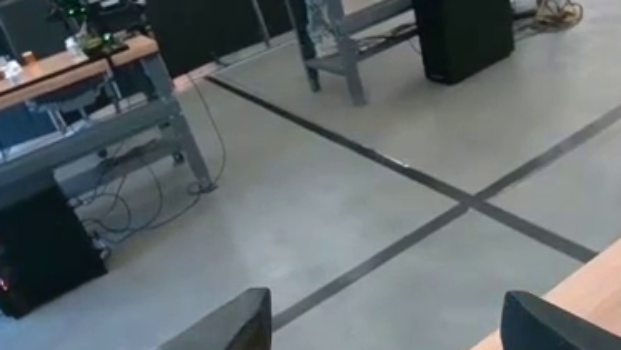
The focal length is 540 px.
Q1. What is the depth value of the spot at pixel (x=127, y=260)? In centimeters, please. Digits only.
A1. 265

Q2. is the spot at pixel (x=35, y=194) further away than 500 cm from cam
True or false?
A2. False

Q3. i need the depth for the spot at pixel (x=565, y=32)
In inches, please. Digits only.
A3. 147

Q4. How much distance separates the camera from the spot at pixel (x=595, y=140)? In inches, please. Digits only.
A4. 95

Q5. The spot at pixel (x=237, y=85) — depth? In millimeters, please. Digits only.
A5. 4722

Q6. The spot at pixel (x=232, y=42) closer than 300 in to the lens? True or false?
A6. True

